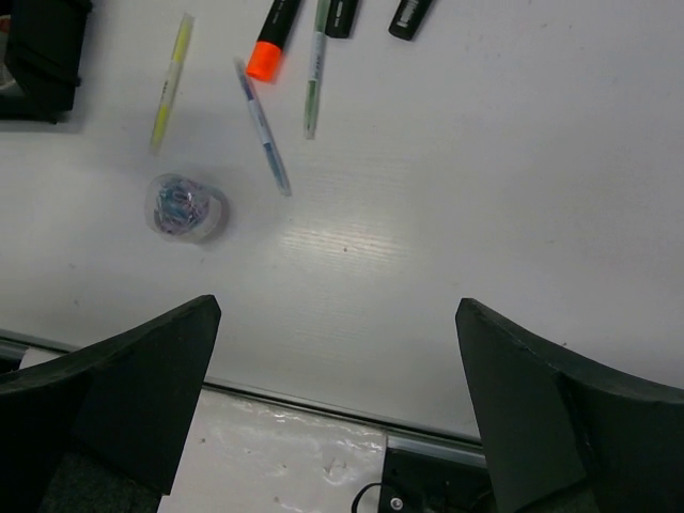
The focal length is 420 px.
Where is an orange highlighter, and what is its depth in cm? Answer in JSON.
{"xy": [267, 53], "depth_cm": 39.5}
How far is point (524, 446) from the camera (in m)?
0.091
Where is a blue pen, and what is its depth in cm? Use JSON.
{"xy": [252, 102], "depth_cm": 40.4}
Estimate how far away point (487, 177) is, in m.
0.348
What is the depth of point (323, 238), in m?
0.381
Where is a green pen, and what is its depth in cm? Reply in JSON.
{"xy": [314, 107], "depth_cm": 39.2}
